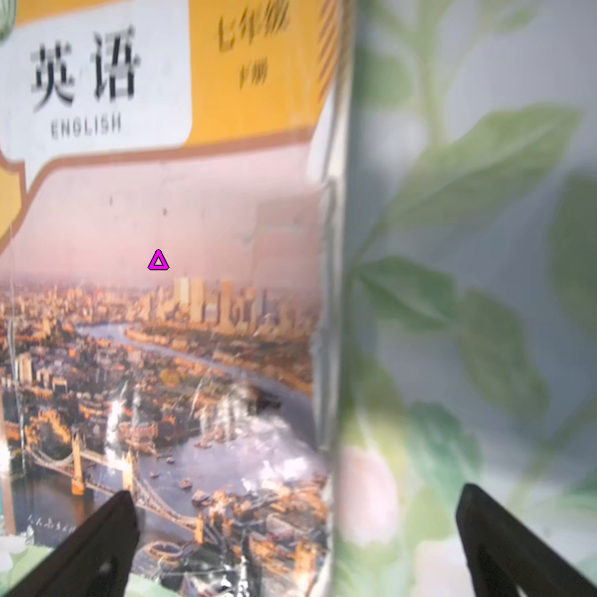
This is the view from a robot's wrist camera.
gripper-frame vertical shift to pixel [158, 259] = 0.041 metres up
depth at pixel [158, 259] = 0.141 metres
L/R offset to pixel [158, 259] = 0.055 metres left
